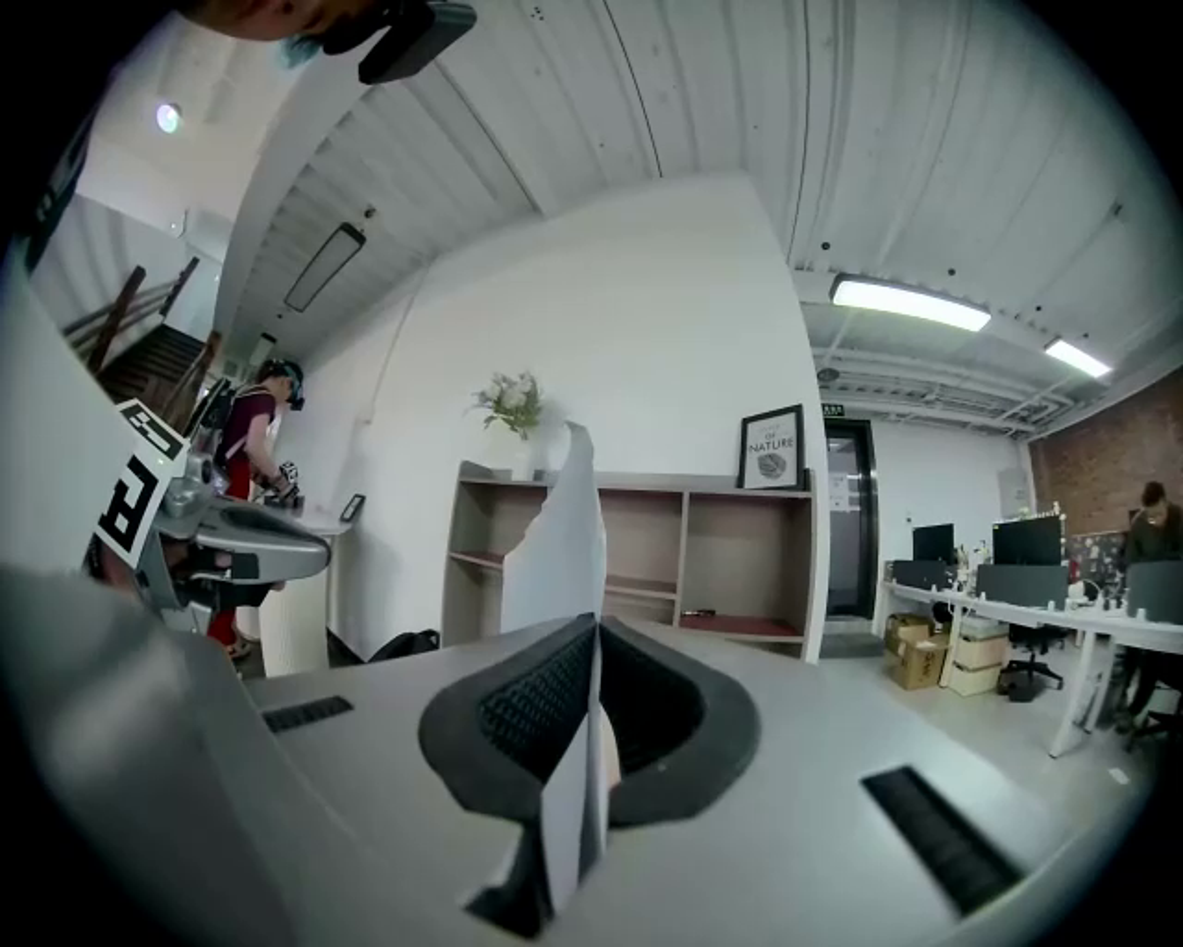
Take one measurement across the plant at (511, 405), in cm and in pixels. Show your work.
Real size ~ 18.8 cm
Edge pixels: (475, 405), (540, 405)
Size in the image = 540 - 475 = 65 px
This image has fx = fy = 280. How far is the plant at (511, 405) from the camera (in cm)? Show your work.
Depth = focal length * real size / size in the image = 280 * 18.8 / 65 = 81.0 cm
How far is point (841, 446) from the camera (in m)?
2.887
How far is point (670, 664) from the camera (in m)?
0.069
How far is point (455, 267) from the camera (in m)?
1.430
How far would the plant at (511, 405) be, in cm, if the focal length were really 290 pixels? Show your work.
Depth = focal length * real size / size in the image = 290 * 18.8 / 65 = 83.9 cm
